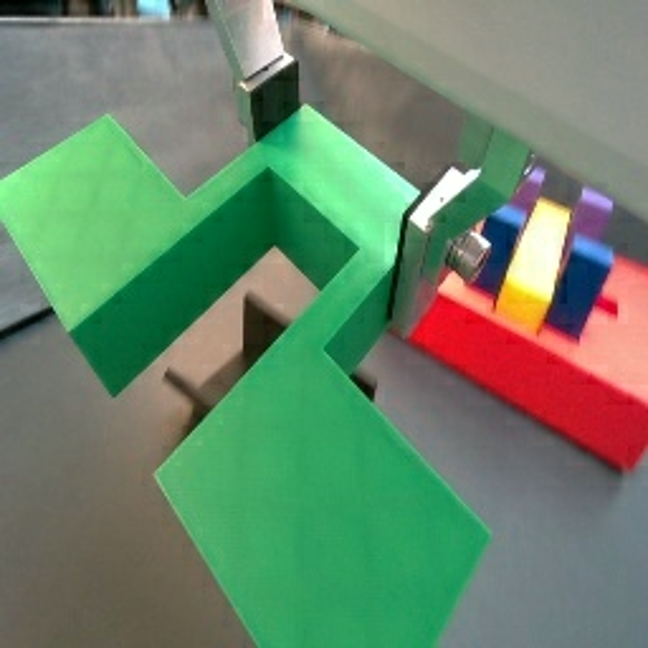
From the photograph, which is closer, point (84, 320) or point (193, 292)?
point (84, 320)

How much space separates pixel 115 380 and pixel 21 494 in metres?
0.166

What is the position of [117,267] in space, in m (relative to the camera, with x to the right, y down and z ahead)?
(-0.062, -0.013, 0.123)

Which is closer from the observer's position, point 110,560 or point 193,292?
point 193,292

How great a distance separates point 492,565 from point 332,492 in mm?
213

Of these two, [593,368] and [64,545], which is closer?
[64,545]

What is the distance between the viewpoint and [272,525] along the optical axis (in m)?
0.090

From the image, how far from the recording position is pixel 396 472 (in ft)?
0.318

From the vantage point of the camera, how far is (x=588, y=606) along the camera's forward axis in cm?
24.5

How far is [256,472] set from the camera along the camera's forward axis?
0.095 metres

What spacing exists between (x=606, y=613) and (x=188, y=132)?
20.29 inches

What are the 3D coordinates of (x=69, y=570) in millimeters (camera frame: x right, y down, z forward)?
(-137, 103, 216)

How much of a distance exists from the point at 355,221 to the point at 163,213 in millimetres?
66

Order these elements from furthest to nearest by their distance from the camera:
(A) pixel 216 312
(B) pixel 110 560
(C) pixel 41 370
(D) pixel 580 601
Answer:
(A) pixel 216 312, (C) pixel 41 370, (D) pixel 580 601, (B) pixel 110 560

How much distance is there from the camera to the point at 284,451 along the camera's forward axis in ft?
0.321

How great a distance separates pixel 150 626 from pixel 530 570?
232 mm

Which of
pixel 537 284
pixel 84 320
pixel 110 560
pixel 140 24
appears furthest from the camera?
pixel 140 24

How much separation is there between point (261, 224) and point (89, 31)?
40.2cm

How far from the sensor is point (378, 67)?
0.637 m

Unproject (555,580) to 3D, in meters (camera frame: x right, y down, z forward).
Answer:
(0.154, 0.125, 0.253)

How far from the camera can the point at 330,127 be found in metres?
0.157

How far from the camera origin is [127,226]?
131 mm

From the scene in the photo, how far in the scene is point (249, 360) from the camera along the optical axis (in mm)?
337
